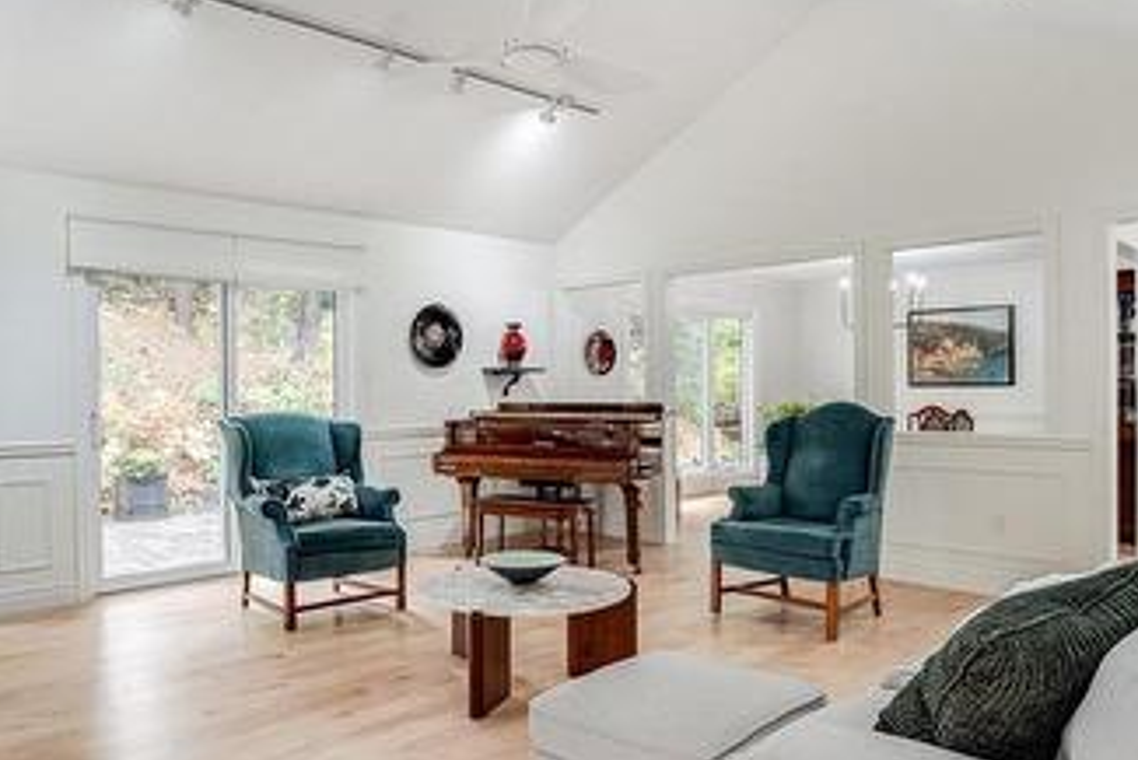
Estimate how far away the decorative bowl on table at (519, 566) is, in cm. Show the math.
Edges: (482, 563), (566, 563)
True size ≈ 28.9 cm
Size in pixels = 566 - 482 = 84 px
Focal length ≈ 890 px
Depth = focal length * true size / size in pixels = 890 * 28.9 / 84 = 306.2 cm
